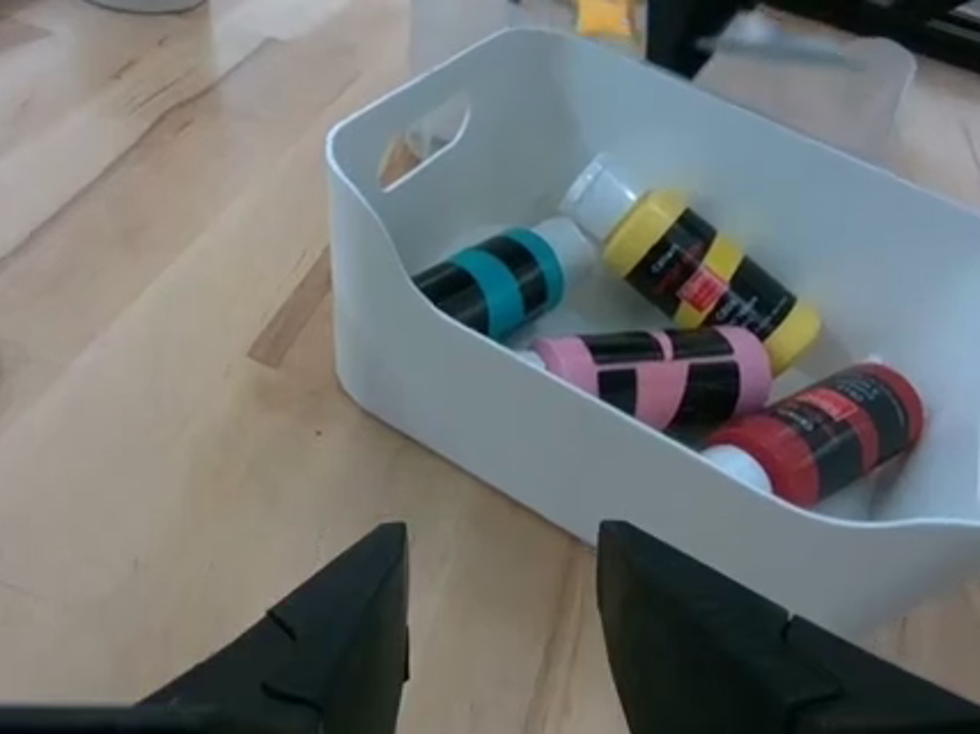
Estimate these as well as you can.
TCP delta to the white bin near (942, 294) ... 0.153 m to the right; 0.012 m up; 0.144 m forward
